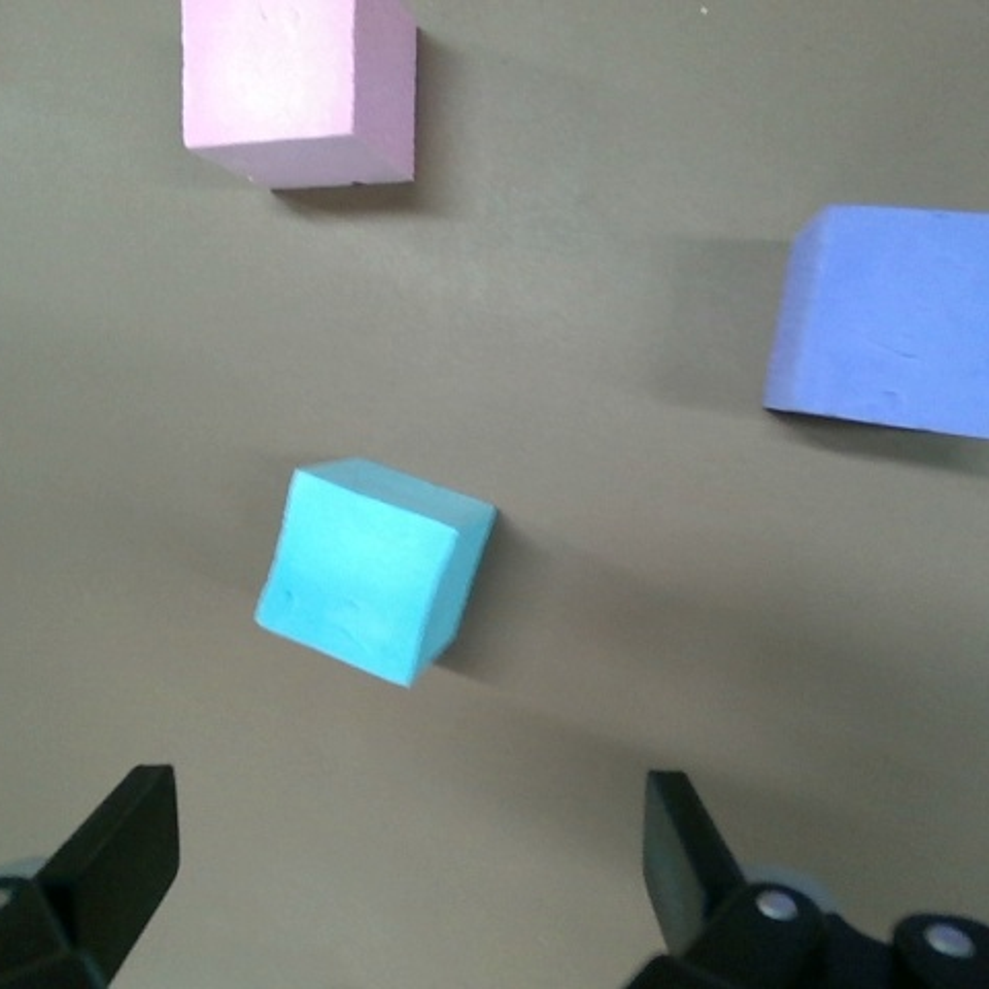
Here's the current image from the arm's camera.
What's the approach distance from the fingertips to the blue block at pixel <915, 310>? About 2.8 inches.
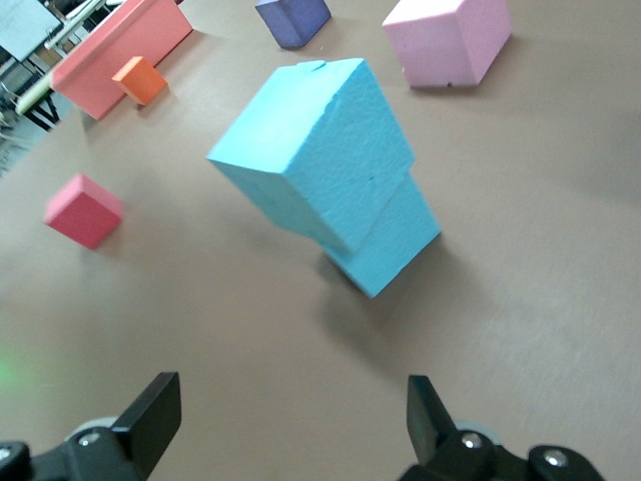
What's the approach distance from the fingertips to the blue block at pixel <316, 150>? About 0.3 inches.
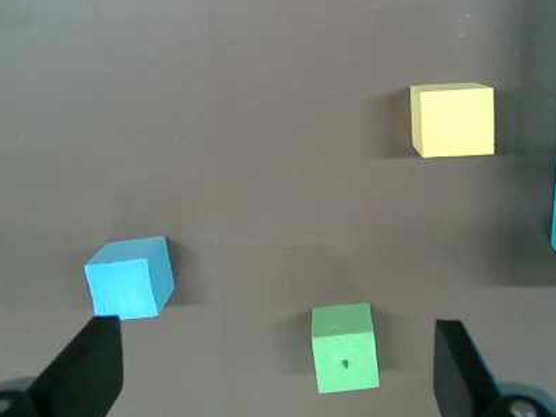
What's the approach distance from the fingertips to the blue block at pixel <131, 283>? About 12.8 inches.
